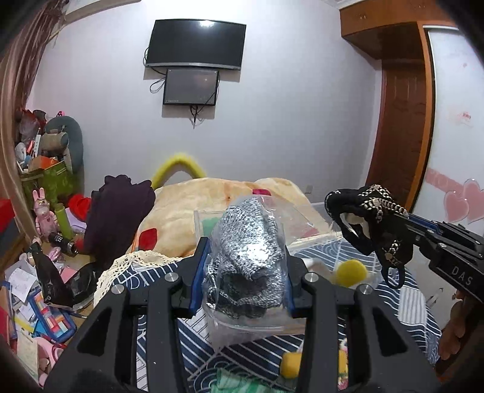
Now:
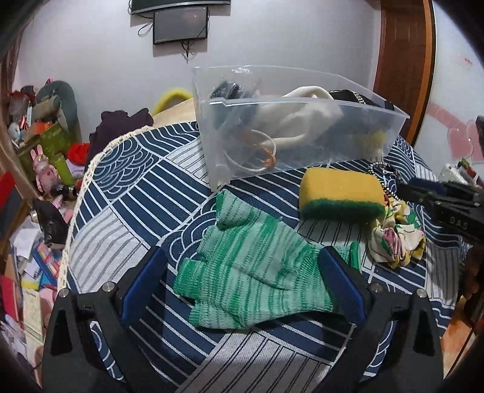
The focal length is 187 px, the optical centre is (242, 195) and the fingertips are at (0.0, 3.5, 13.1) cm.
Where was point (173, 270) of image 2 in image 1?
out of view
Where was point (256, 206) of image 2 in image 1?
[247, 367]
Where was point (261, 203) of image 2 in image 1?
[252, 364]
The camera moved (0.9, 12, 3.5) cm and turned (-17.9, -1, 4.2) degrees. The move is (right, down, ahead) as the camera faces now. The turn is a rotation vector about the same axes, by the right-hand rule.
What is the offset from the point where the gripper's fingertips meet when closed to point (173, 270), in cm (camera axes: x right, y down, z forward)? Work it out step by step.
In image 1: out of view, so can't triangulate
Depth ≈ 11.1 cm
Right of the camera ≈ -4.6 cm
Down from the camera ≈ 5.0 cm
From the fingertips = (right, down, depth) - fingertips = (-4.6, 5.0, 11.1) - (0.0, 3.5, 13.1) = (-4.6, 1.5, -2.0) cm
Would the fingertips close on that exact spot? maybe
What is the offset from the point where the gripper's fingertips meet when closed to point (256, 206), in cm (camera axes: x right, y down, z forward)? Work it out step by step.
In image 1: (247, 367)
Lens distortion: too large to triangulate
Depth ≈ 14.5 cm
Right of the camera = (x - centre x) * depth / focal length = (256 - 242) * 14.5 / 187 = 1.1 cm
Down from the camera = (y - centre y) * depth / focal length = (206 - 195) * 14.5 / 187 = 0.9 cm
From the fingertips = (right, down, depth) - fingertips = (1.1, 0.9, 14.5) - (0.0, 3.5, 13.1) = (1.1, -2.6, 1.4) cm
Would the fingertips close on that exact spot? no
